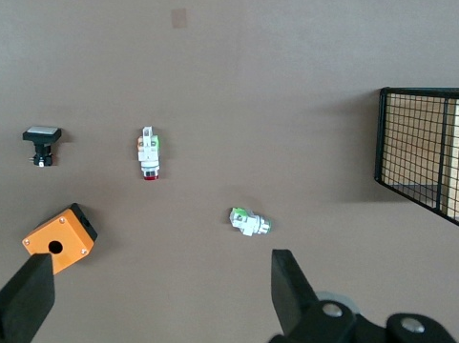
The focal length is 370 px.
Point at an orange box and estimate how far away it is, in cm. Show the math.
Pixel: (67, 235)
Edge pixels: (48, 221), (75, 261)
Size in the image = sqrt((75 - 48)^2 + (261 - 221)^2) = 48 px
Physical size: about 7.3 cm
Distance from the camera = focal length * physical size / size in the image = 370 * 7.3 / 48 = 56.3 cm
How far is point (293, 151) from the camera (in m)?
0.61
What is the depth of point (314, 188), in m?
0.62
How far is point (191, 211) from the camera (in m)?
0.62
